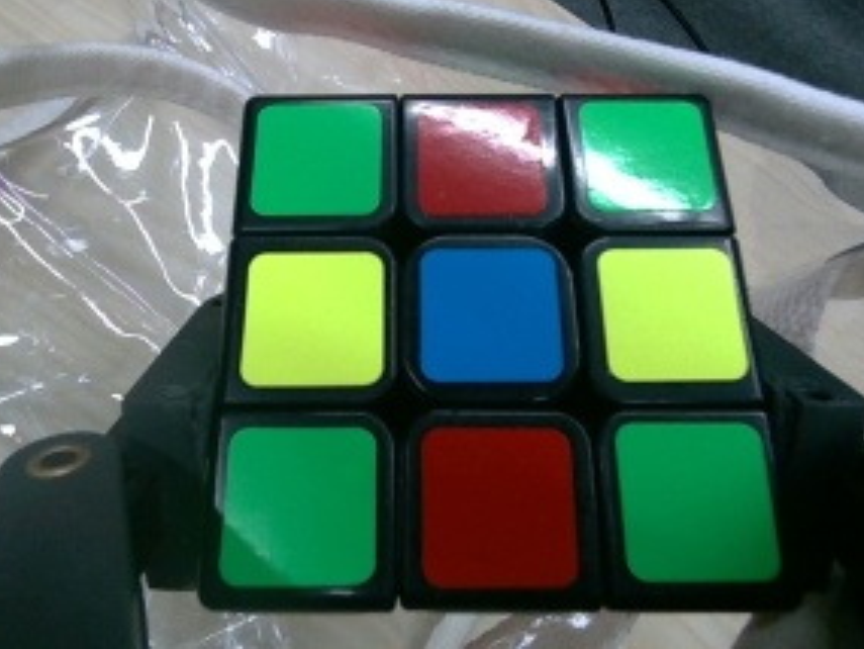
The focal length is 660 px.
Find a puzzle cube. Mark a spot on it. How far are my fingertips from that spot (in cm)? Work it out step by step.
Where the fingertips would meet: at (457, 323), depth ≈ 11.2 cm
Puzzle cube: at (492, 356), depth ≈ 6.7 cm
Ahead = object depth - fingertip depth = 6.7 - 11.2 = -4.5 cm
Right of the fingertips ≈ 0.0 cm
Down from the fingertips ≈ 0.1 cm
Total distance = √(ahead² + right² + down²) = √((-4.5)² + 0.0² + 0.1²) = 4.5 cm
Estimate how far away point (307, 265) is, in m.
0.07
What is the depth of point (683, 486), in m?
0.06
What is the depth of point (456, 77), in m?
0.32
